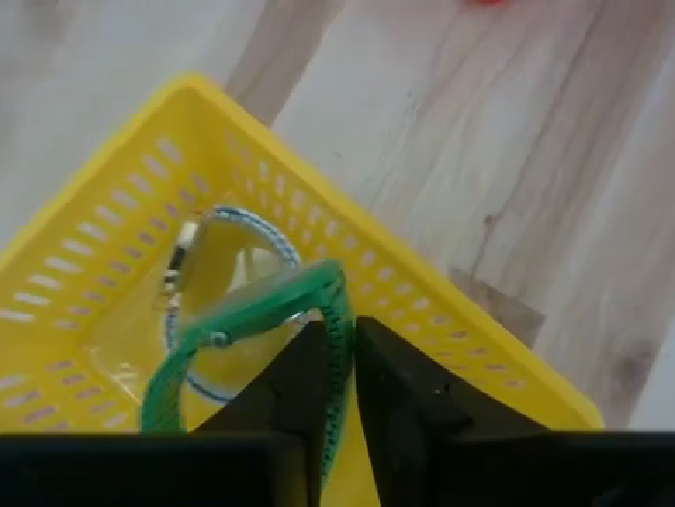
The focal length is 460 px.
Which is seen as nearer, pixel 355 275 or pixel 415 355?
pixel 415 355

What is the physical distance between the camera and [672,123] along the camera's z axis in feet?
0.64

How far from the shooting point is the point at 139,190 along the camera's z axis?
14.2cm

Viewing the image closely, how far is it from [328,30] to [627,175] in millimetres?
137

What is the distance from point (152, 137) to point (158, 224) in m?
0.04

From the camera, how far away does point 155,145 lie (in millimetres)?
135

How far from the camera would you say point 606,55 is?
0.654 ft

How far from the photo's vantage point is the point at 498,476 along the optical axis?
0.05 meters

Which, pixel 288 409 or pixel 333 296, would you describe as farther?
pixel 333 296

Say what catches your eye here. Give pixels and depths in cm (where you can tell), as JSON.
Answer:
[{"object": "green band", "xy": [251, 317]}, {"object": "yellow basket", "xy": [33, 310], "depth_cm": 13.7}, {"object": "blue-edged clear ring", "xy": [218, 254]}]

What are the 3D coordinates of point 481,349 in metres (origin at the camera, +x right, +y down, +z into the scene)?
(0.041, 0.027, 0.132)

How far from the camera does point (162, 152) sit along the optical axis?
5.46 inches

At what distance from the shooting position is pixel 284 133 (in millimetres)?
187

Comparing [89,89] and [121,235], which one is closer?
[121,235]

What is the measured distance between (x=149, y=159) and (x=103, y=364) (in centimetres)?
8.4

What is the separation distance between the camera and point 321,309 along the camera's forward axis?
0.328 feet

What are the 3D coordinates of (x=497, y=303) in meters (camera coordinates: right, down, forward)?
(0.061, 0.019, 0.181)

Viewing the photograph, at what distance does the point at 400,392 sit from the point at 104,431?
12.2 centimetres
